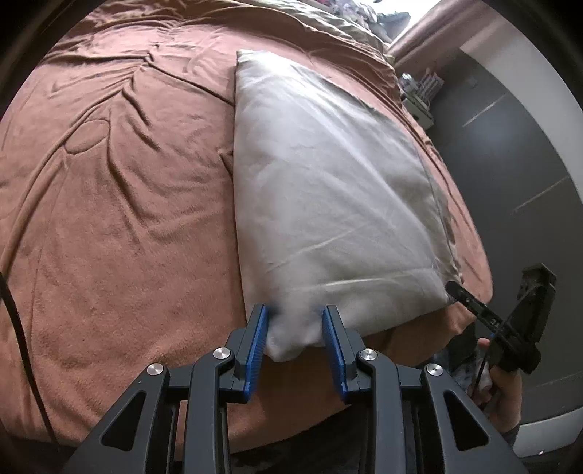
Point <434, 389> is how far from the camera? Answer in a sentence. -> From the viewpoint of this photo, point <434, 389> is 2.1 inches away.
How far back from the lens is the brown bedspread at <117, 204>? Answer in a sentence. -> Relative to the camera, the brown bedspread at <117, 204> sits at a depth of 5.2 inches.
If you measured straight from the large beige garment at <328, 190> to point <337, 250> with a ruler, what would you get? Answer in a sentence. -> The large beige garment at <328, 190> and point <337, 250> are 1.9 inches apart.
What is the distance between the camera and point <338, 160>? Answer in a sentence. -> Point <338, 160> sits 7.2 inches from the camera.
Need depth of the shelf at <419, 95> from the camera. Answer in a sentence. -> The shelf at <419, 95> appears at a camera distance of 44.8 inches.
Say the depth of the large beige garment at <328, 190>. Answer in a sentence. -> From where the picture was taken, the large beige garment at <328, 190> is about 6.3 inches away.
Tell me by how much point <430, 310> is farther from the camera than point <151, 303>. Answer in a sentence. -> The depth of point <430, 310> exceeds that of point <151, 303> by 2.6 inches.
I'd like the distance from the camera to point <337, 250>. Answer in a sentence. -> Point <337, 250> is at a depth of 5.6 inches.
